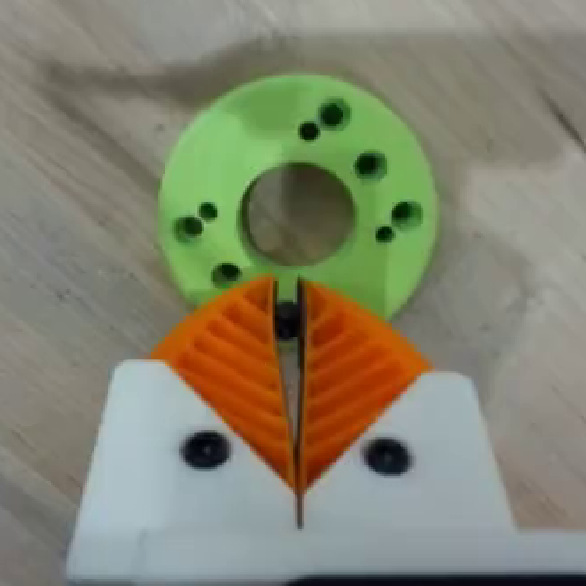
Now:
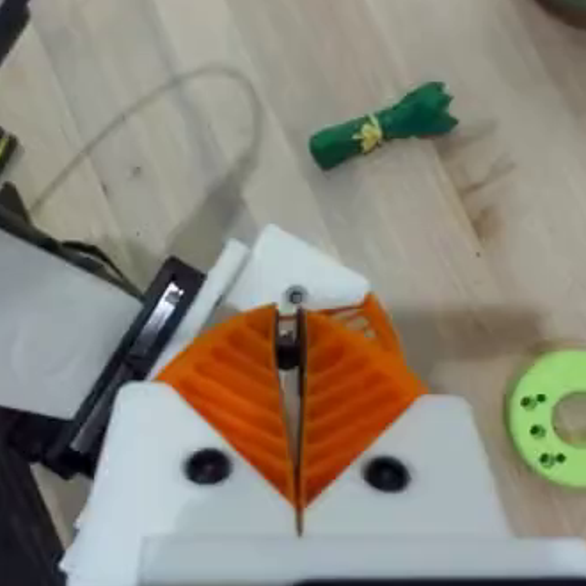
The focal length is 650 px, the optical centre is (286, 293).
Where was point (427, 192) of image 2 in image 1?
out of view
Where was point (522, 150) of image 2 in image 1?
out of view
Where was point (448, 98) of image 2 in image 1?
out of view
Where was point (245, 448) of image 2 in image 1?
on the gripper
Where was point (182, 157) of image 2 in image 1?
out of view
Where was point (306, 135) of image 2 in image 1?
out of view
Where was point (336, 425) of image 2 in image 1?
on the gripper
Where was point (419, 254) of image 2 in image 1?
out of view
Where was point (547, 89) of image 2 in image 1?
out of view
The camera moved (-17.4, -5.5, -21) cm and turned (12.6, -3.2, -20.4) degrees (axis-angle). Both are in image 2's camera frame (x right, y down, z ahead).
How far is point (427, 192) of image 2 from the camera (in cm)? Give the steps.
Same point in image 1: out of view, so can't triangulate
Estimated depth ≈ 45.1 cm
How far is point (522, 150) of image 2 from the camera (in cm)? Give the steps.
Same point in image 1: out of view, so can't triangulate
Estimated depth ≈ 44.6 cm
